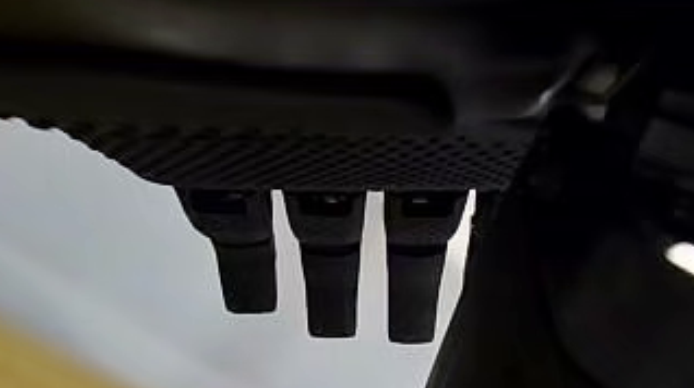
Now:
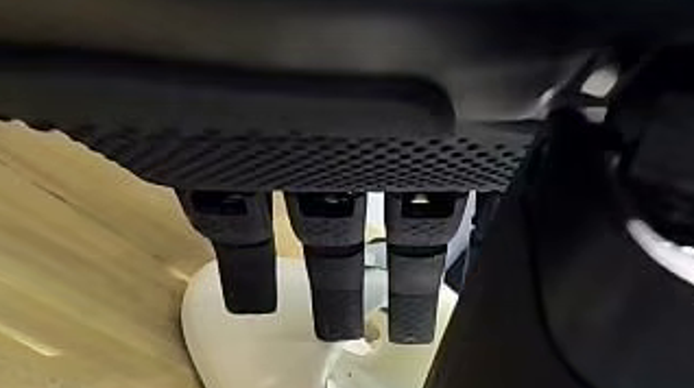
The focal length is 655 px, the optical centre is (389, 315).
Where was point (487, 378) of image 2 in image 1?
on the gripper
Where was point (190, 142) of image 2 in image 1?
on the gripper
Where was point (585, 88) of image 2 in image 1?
on the gripper
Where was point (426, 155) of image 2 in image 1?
on the gripper
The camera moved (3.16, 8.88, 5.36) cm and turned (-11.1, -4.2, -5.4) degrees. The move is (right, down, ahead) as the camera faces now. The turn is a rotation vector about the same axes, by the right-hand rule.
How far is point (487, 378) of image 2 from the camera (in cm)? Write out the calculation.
In image 1: it moves with the camera, so can't triangulate
Depth by eye ≈ 6.1 cm
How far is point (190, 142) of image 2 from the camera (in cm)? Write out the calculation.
In image 1: it moves with the camera, so can't triangulate
Depth by eye ≈ 7.6 cm
